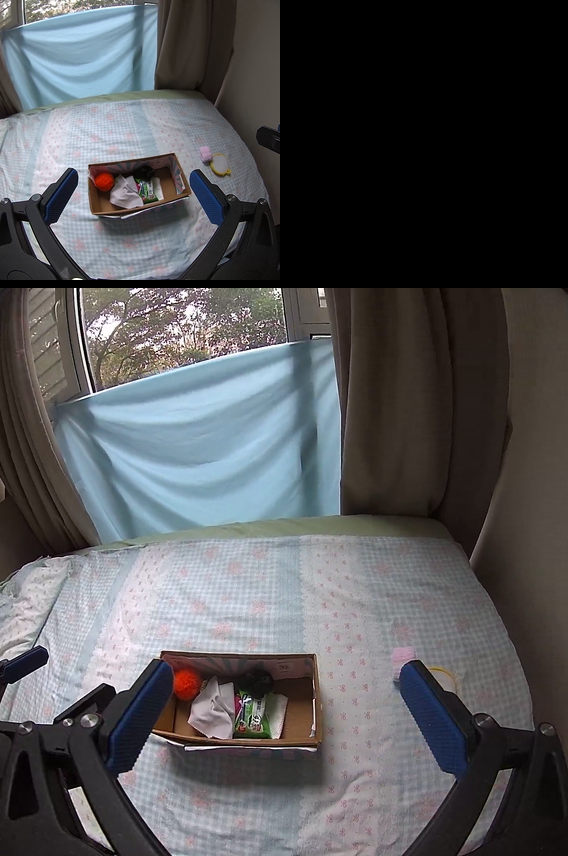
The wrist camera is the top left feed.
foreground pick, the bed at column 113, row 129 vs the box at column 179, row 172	box
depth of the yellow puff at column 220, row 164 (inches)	21.0
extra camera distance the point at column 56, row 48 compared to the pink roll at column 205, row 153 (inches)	3.6
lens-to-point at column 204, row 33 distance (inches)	22.1
